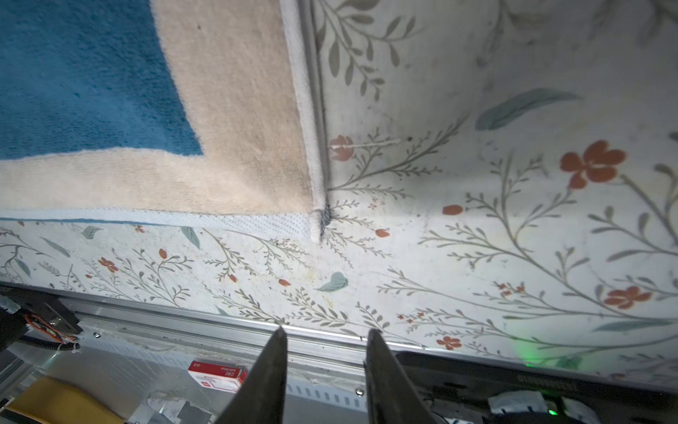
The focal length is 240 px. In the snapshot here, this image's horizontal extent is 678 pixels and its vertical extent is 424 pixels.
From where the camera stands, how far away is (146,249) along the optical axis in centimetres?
19.4

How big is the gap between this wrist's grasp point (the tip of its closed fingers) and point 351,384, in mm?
175

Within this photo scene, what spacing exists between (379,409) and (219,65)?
0.136 m

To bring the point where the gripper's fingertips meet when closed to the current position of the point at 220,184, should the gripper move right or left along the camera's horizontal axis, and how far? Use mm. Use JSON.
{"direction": "left", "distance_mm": 57}

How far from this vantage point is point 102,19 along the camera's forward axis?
99 mm

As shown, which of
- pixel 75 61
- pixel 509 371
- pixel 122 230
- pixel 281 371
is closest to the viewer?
pixel 281 371

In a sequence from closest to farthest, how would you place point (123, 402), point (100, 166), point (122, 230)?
point (100, 166) < point (122, 230) < point (123, 402)

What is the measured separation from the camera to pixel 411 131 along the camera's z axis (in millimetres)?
101

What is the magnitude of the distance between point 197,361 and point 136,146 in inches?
10.24

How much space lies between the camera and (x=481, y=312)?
146 millimetres

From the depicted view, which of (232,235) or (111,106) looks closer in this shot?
(111,106)

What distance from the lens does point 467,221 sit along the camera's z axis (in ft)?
0.383

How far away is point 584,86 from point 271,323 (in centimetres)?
23.2

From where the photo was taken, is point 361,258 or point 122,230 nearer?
point 361,258

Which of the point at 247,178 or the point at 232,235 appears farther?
the point at 232,235

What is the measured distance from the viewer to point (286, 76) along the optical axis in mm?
99

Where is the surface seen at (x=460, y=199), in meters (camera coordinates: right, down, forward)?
(0.063, -0.003, 0.112)

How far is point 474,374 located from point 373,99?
18.9 cm

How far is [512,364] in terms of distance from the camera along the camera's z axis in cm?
16.3

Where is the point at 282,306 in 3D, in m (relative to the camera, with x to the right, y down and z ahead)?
(-0.036, 0.075, 0.191)

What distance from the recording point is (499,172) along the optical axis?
4.00 inches

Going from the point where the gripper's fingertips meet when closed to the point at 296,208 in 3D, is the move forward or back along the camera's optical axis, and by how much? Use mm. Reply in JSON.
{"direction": "forward", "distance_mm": 34}

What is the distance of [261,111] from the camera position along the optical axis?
10.7cm

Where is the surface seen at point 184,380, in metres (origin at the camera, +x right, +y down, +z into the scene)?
(-0.203, 0.232, 0.339)

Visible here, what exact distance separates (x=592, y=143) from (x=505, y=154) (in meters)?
0.028

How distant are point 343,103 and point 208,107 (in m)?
0.062

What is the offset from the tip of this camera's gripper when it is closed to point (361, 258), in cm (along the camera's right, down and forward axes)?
(2.2, -2.1, 5.1)
